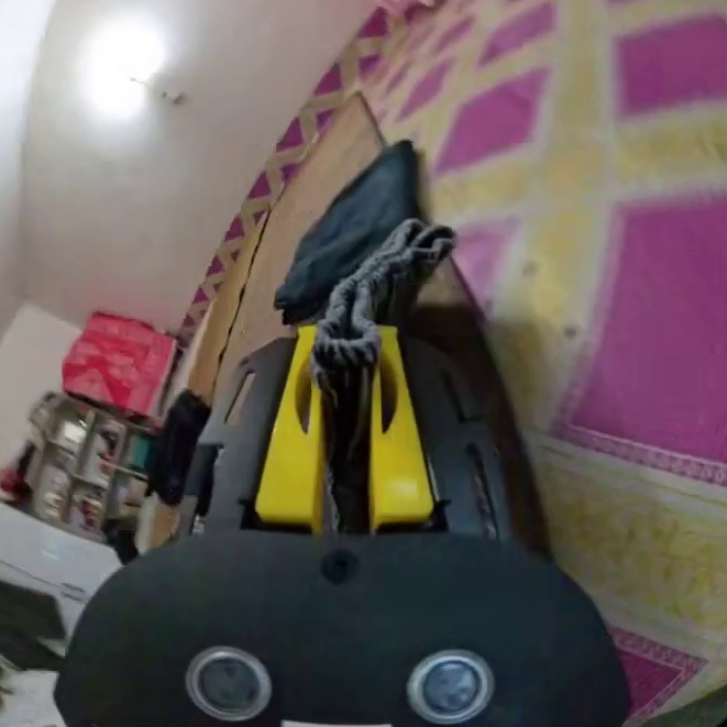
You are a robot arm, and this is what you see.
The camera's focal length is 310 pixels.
Question: What's the distance from my viewpoint to the spot at (140, 240)?
Answer: 181.3 cm.

Question: Tell me the distance between the camera and the spot at (98, 506).
Answer: 194.0 cm.

Question: Given 60 cm, is the spot at (466, 187) nearer the camera than that? True or false?
Answer: True.

Question: From the spot at (593, 331), how far is the spot at (551, 216)?
Answer: 11.1 cm.

Question: Guess how far the spot at (593, 331) is from the lens.
Answer: 16.7 cm.

